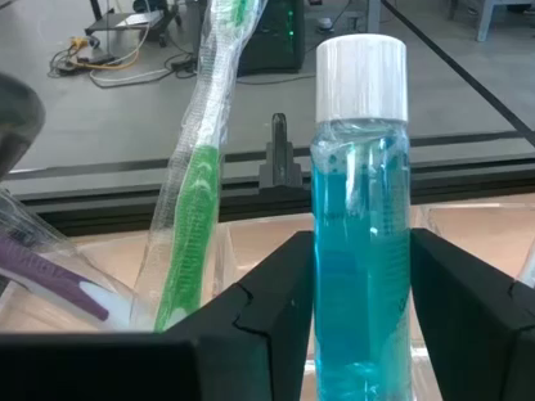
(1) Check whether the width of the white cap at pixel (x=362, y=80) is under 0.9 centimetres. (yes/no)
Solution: No.
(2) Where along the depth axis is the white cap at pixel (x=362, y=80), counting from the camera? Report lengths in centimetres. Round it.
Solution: The white cap at pixel (x=362, y=80) sits about 9 centimetres away.
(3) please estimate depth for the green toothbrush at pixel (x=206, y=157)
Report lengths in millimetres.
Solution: Roughly 125 millimetres.
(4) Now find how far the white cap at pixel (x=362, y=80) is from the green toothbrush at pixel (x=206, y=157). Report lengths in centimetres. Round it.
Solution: About 6 centimetres.
